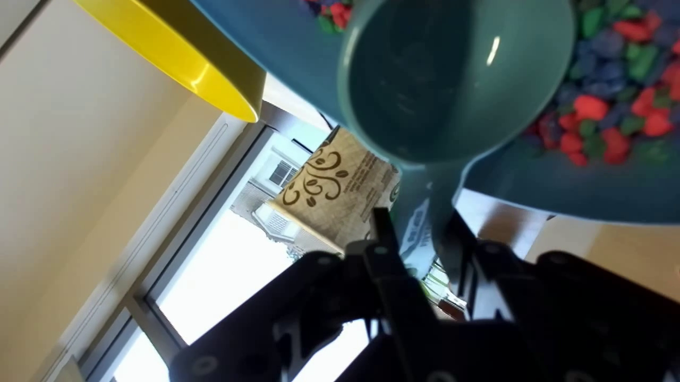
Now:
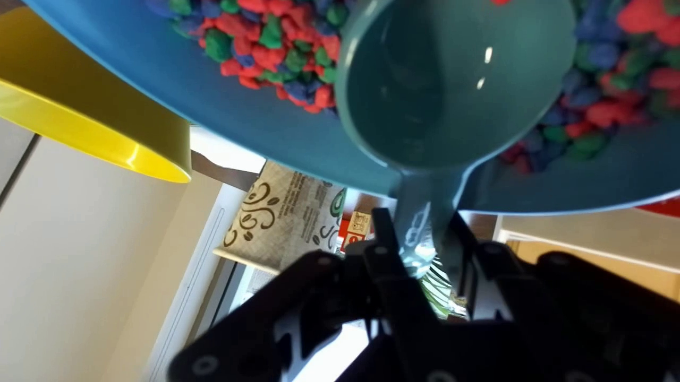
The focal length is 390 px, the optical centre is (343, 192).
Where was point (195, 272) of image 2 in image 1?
[186, 179]
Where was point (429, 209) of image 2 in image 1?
moved
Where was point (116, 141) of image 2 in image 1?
[180, 56]
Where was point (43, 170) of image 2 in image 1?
[54, 33]
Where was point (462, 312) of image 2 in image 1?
[454, 300]
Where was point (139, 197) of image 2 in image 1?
[146, 89]
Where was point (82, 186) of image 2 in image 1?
[90, 62]
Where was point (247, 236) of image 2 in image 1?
[310, 202]
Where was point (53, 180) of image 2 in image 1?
[62, 48]
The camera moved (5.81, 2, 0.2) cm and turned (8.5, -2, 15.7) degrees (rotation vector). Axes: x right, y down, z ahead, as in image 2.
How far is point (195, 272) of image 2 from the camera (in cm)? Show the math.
In image 1: (186, 179)
Lens distortion: small
Corrected for the turn = (186, 179) rotated by (-8.5, 2, -15.7) degrees = (210, 277)
Disparity in x = 210 − 195 = 15 px
Pixels from centre = 210 − 343 = -133 px
Depth = (focal length × move right − pixels from centre × move ahead) ÷ disparity = (390 × 5.81 − (-133) × 0.2) ÷ 15 = (2265.9 − (-26.6)) ÷ 15 = 2292.5 ÷ 15 = 152.8 cm
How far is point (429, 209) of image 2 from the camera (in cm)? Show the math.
In image 1: it moved, so can't triangulate
Depth by eye ≈ 13.9 cm
